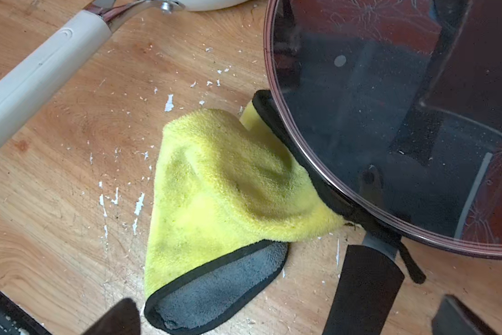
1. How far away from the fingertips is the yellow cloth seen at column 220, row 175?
approximately 13.6 centimetres
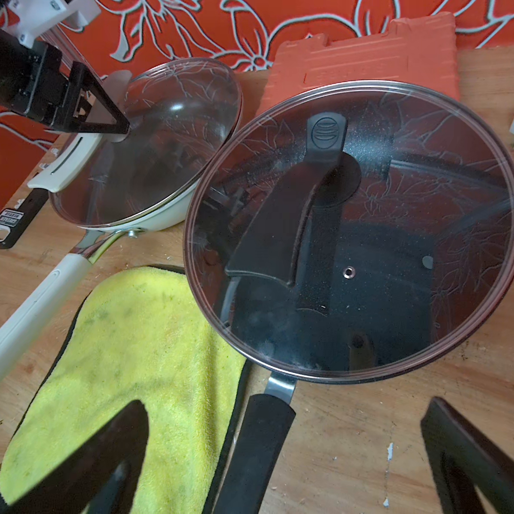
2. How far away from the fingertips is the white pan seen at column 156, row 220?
approximately 33.1 centimetres
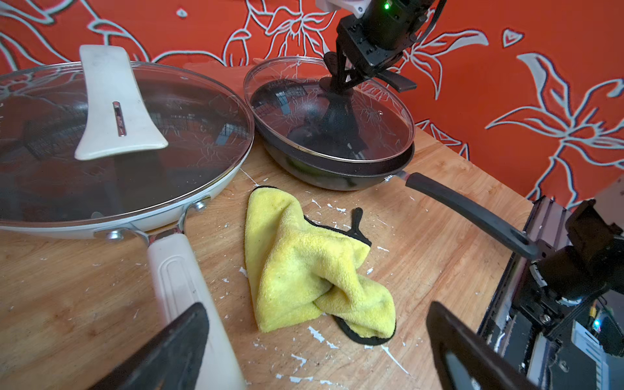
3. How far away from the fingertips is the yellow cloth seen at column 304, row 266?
approximately 12.5 centimetres
